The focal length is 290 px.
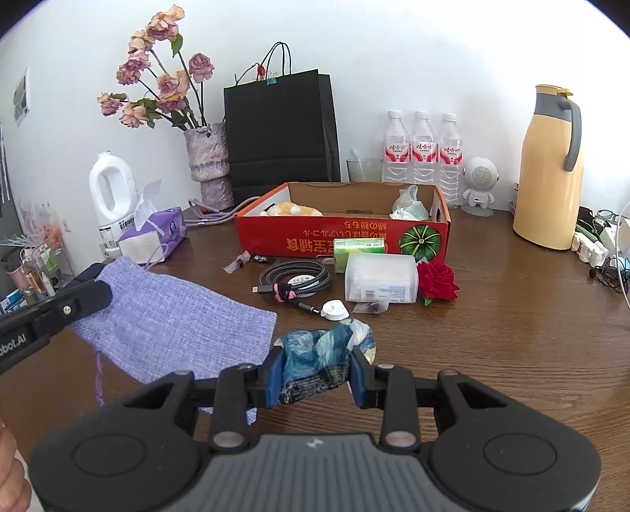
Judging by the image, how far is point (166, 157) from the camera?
818mm

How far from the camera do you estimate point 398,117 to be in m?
0.563

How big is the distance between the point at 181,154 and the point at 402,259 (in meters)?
0.798

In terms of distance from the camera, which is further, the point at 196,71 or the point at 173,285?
the point at 196,71

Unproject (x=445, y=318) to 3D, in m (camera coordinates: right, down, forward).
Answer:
(0.146, 0.039, 0.307)

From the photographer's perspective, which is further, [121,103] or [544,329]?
[121,103]

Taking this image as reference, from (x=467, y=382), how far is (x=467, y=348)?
0.707 ft

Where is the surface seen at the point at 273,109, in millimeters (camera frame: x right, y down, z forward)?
(-96, -392, 569)

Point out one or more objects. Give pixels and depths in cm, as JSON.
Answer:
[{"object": "crumpled blue cloth", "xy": [324, 354], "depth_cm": 13.1}, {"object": "limp purple pouch", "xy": [173, 319], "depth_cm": 18.4}]

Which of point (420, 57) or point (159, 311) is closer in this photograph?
point (159, 311)

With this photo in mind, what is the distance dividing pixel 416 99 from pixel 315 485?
2.389ft

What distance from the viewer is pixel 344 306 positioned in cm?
34.5

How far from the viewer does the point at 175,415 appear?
2.45 inches

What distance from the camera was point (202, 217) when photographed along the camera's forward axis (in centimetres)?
70.8

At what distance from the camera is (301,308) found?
34.7 cm

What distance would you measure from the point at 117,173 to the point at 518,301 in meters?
0.763

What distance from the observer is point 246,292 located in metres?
0.390

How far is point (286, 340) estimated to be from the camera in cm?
13.3
